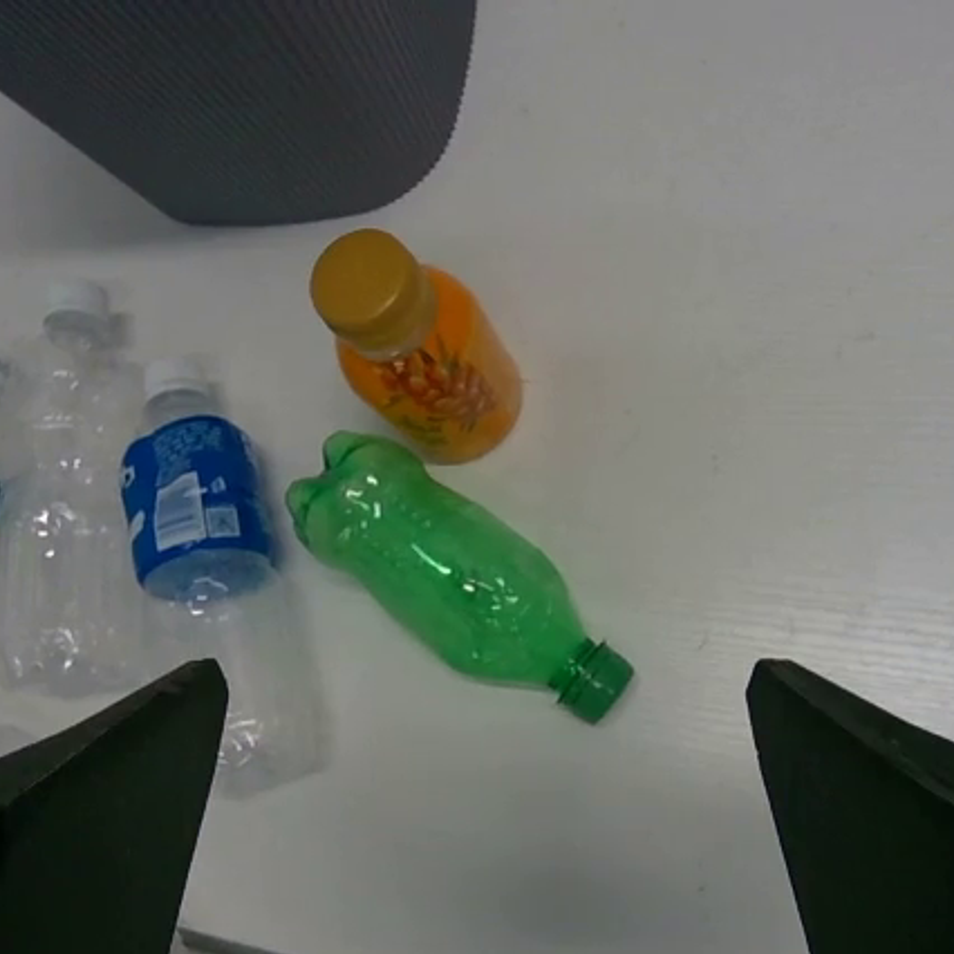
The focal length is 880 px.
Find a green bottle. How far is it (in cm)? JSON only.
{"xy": [451, 572], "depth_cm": 35.8}
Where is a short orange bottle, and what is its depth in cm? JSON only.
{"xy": [426, 359], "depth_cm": 31.2}
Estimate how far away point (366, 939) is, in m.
0.376
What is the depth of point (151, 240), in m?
0.504
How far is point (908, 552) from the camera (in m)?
0.346
